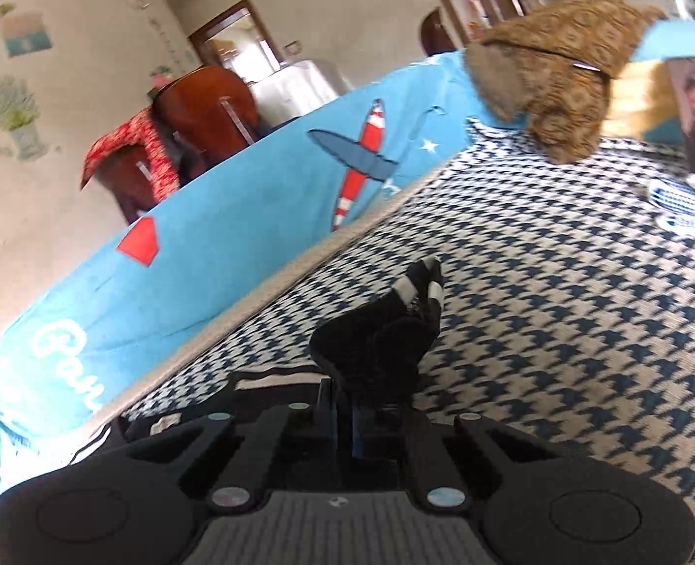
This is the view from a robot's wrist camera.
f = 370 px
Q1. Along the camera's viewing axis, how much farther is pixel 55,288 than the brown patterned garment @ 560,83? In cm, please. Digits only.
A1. 4.8

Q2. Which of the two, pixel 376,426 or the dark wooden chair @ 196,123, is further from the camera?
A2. dark wooden chair @ 196,123

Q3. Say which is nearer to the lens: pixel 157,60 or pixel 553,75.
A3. pixel 553,75

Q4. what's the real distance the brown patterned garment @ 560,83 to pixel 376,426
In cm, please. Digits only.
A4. 42.4

